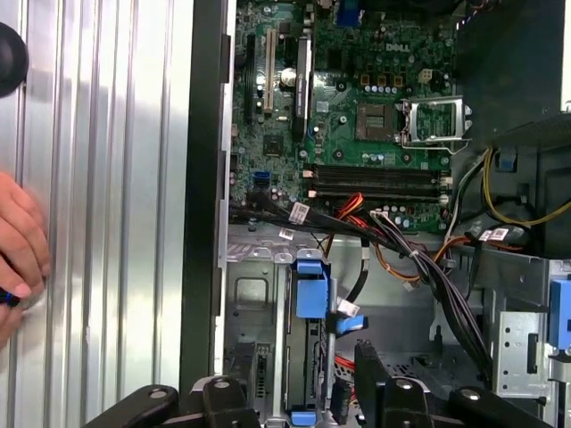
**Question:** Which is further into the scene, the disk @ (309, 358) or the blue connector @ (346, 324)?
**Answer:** the disk

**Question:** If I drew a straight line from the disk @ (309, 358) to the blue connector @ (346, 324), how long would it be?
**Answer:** about 5.2 cm

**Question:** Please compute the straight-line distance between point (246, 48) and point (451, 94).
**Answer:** about 22.7 cm

